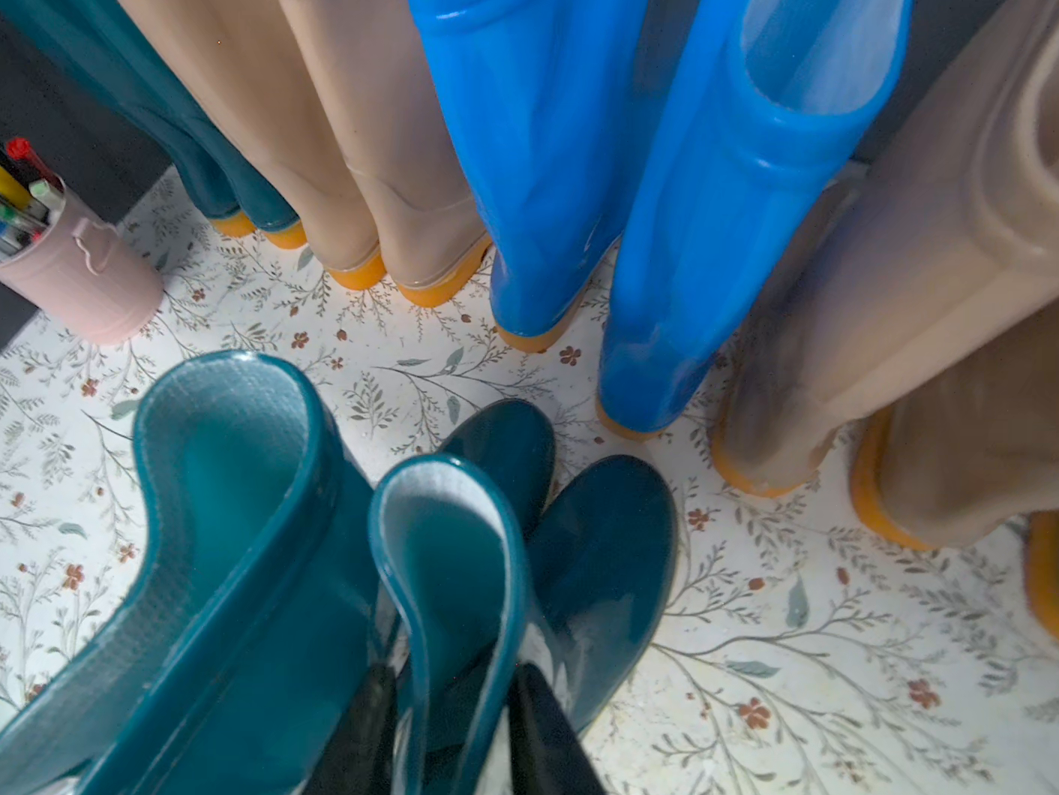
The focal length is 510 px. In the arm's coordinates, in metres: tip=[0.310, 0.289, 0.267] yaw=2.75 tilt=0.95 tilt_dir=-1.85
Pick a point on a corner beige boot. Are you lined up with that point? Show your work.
Corner beige boot: at (1037, 170)
Where the gripper would land if lowered vertically: (524, 688)
Gap right in the picture ≈ 0.124 m
Gap up in the picture ≈ 0.090 m
Picture right, in the arm's axes = (cos(yaw), sin(yaw)) = (cos(2.75), sin(2.75)) = (-0.924, 0.382)
Picture up, in the arm's axes = (-sin(yaw), cos(yaw)) = (-0.382, -0.924)
Move = gap right × picture right + gap up × picture up = 0.124 × (-0.924, 0.382) + 0.090 × (-0.382, -0.924) = (-0.149, -0.036) m
Goal = tip + move = (0.310, 0.289) + (-0.149, -0.036) = (0.161, 0.253) m
Length of the move = √((-0.149)² + (-0.036)²) = 0.153 m
Lined up (within 0.02 m)? 0.153 ≥ 0.02, so no
